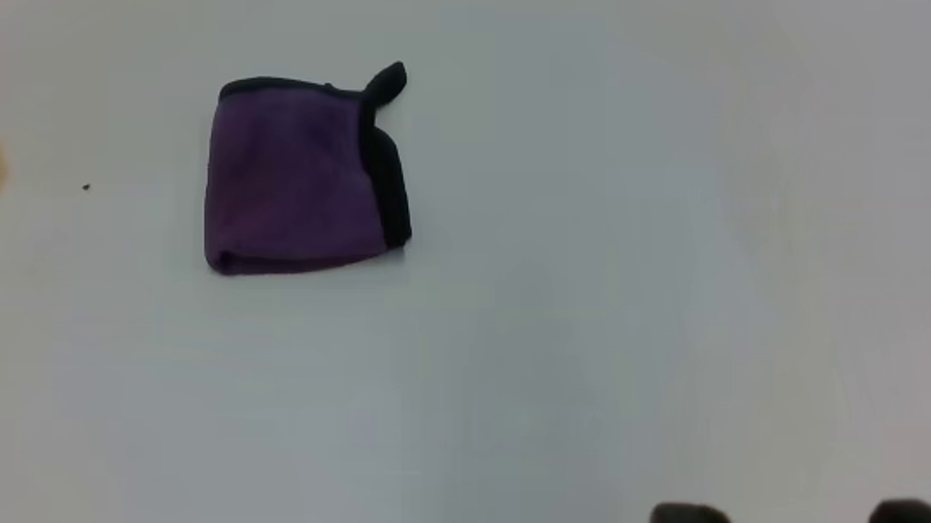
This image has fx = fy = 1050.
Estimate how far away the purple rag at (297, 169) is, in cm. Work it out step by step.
True span ≈ 10.6 cm
Edge pixels: (209, 172), (399, 166)
Apparent span = √((399 − 209)² + (172 − 166)²) = 190 px
Distance = focal length × true span ÷ apparent span = 1050 × 10.6 ÷ 190 = 58.6 cm
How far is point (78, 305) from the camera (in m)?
0.55
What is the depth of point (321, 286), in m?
0.56
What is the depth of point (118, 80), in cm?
63.7
